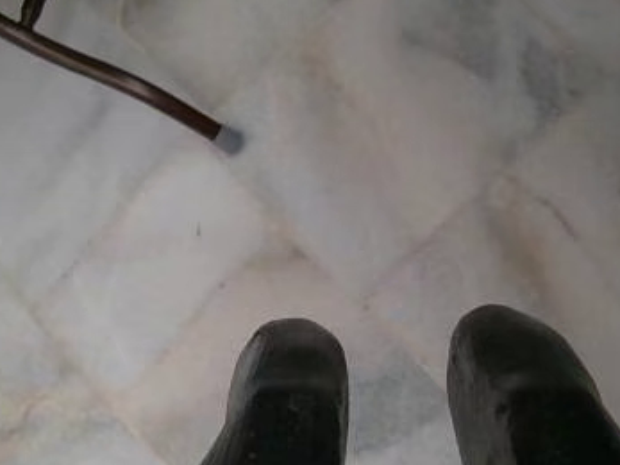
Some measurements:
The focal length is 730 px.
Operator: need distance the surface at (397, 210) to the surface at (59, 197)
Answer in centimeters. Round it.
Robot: 38 centimeters
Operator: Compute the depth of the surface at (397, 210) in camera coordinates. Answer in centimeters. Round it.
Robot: 76 centimeters
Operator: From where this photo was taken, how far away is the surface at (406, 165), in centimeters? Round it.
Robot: 78 centimeters
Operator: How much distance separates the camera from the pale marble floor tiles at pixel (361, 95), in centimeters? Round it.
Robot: 82 centimeters
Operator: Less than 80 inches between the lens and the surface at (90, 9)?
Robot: Yes
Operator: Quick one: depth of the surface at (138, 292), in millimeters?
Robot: 780 millimeters
